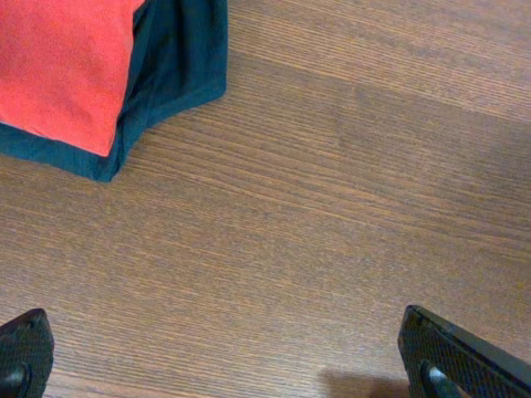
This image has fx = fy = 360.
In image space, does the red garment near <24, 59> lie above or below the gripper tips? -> Above
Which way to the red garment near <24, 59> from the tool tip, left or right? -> left
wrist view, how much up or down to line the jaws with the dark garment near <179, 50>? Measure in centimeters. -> 5.6 up
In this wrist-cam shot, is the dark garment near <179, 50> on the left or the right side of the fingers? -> left
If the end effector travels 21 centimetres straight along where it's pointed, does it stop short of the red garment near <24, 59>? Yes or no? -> No
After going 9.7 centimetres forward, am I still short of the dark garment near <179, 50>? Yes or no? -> Yes
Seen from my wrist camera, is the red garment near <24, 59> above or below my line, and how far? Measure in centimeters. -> 5.9 up
